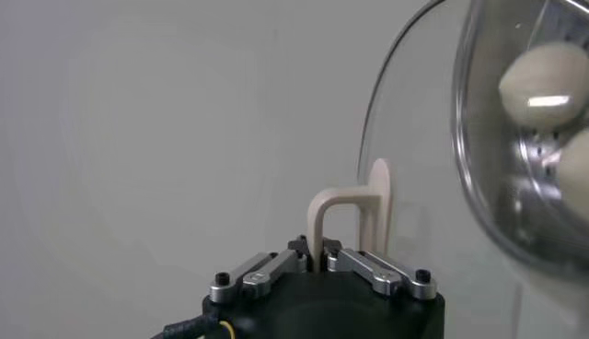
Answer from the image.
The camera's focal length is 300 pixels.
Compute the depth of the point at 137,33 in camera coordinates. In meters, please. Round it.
0.56 meters.
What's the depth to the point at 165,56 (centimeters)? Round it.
56 centimeters.
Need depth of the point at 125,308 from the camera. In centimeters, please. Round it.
62 centimeters.
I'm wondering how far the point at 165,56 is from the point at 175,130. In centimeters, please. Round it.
14 centimeters.
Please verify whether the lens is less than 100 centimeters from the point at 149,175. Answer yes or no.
Yes.
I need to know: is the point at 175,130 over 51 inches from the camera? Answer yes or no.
No.
